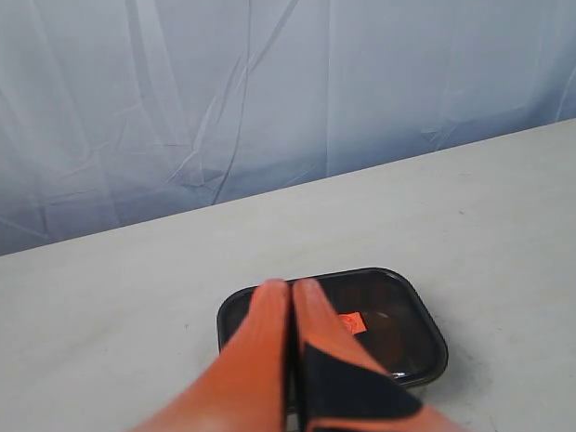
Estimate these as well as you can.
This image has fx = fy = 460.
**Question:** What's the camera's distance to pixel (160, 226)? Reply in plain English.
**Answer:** Roughly 0.728 m from the viewpoint.

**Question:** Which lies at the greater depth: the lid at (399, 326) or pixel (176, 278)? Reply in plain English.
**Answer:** I'd go with pixel (176, 278).

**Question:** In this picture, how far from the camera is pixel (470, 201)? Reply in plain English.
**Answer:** Estimated at 0.760 m.

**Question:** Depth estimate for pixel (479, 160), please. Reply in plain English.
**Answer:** Roughly 0.861 m.

